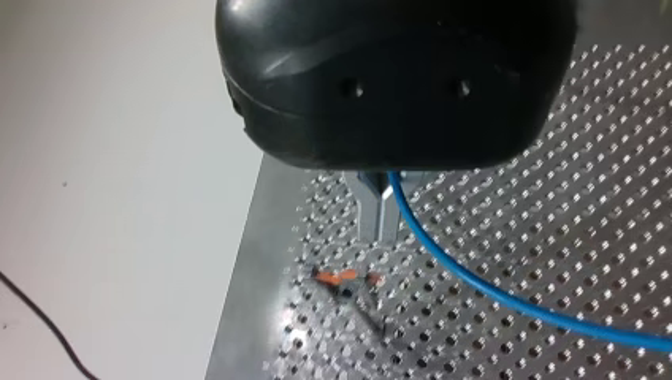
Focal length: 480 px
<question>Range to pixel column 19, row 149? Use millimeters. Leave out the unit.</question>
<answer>552</answer>
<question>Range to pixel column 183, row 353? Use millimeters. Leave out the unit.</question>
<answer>418</answer>
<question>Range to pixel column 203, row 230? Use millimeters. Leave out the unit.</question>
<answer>470</answer>
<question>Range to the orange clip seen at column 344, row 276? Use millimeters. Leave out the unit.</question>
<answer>415</answer>
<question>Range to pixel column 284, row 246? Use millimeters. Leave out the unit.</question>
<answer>439</answer>
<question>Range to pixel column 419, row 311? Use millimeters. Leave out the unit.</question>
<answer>391</answer>
